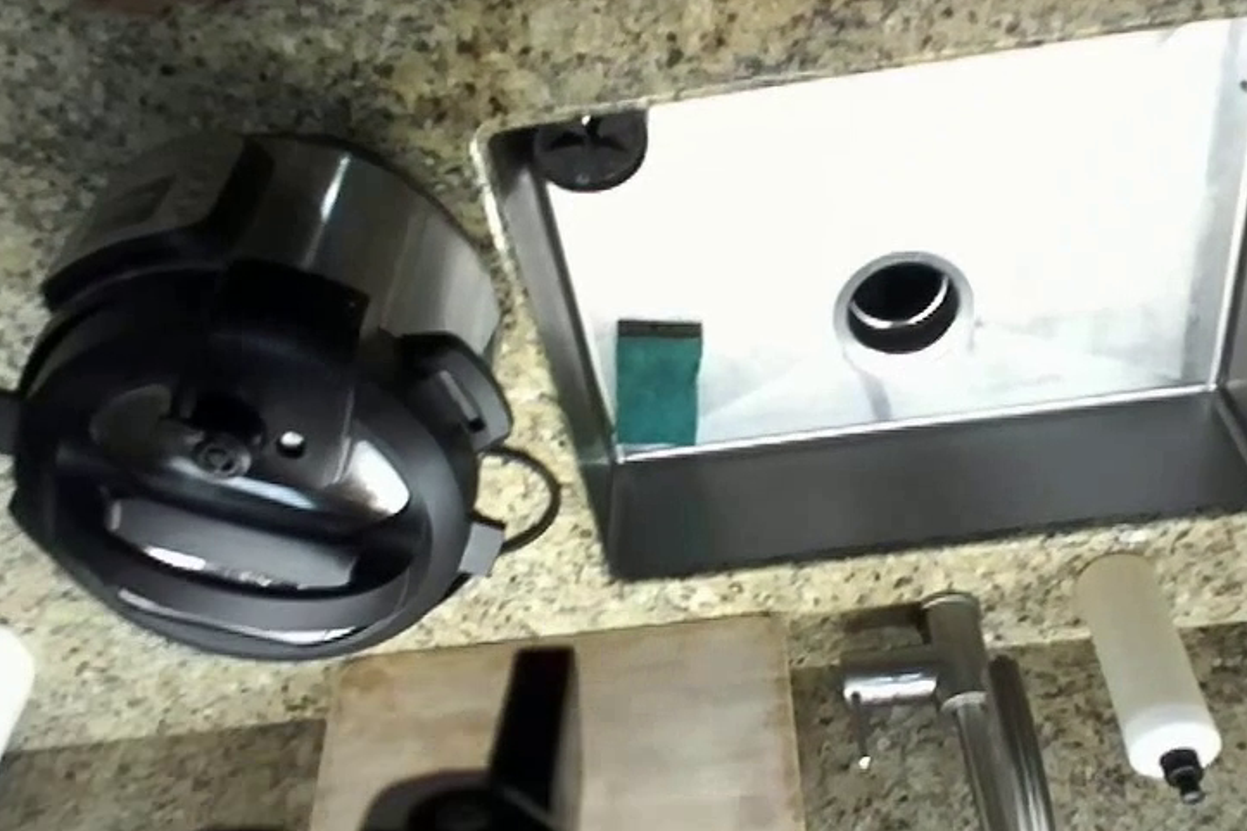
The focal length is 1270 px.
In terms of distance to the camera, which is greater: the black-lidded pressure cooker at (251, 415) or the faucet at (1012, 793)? I think the faucet.
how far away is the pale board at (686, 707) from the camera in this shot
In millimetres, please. Maybe 975 millimetres.
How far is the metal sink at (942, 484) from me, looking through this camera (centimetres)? Roughly 98.6 centimetres.
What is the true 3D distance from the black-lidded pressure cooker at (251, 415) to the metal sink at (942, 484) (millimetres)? About 569 millimetres.
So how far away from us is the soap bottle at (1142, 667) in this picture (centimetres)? It's 94.4 centimetres away.
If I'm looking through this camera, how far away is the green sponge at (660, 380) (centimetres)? It's about 96.9 centimetres away.
